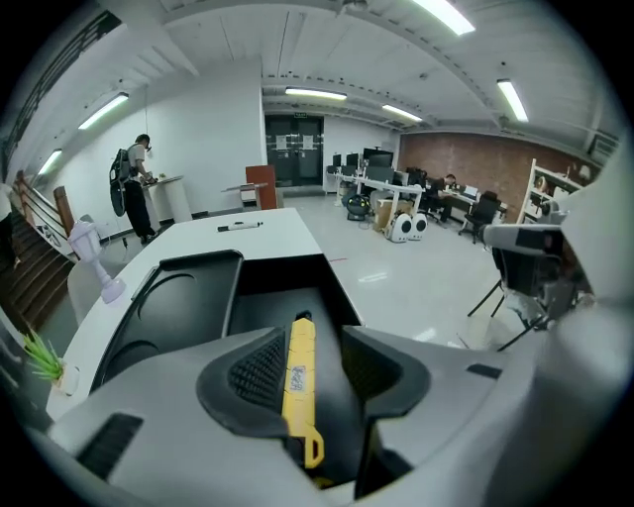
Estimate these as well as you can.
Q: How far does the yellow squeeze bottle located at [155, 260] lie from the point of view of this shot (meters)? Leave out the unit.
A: Yellow squeeze bottle not visible.
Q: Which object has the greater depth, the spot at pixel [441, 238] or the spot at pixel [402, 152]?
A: spot at pixel [402, 152]
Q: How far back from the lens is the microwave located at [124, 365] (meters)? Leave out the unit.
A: Not in this picture.
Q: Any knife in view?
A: Yes.
